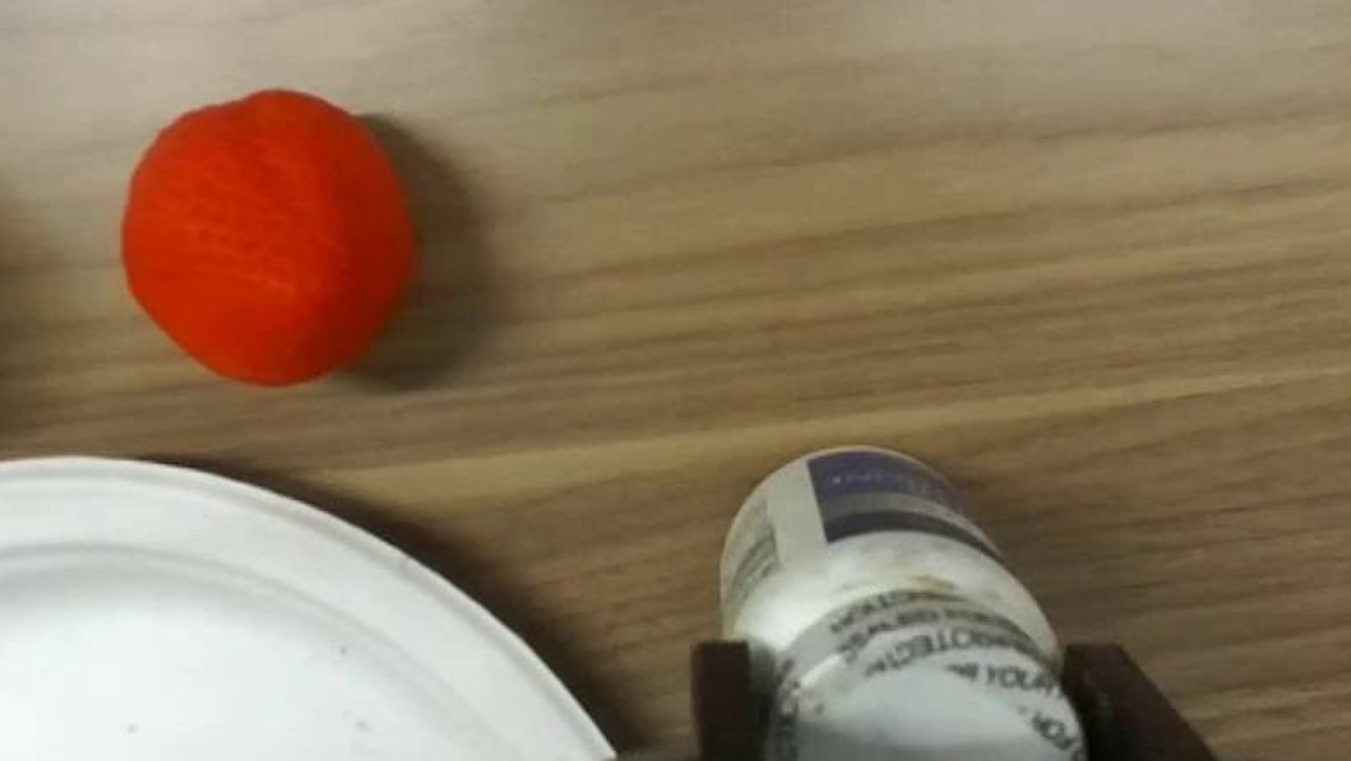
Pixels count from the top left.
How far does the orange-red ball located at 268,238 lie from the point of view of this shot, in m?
It's roughly 0.184 metres from the lens.
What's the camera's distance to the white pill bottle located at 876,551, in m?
It's roughly 0.171 metres from the lens.
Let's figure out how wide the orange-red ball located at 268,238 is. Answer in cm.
Around 4.4 centimetres, I'd say.
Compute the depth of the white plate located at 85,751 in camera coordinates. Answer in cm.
Its depth is about 26.1 centimetres.
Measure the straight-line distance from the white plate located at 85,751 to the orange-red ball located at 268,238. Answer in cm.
Best guess: 13.2 centimetres.
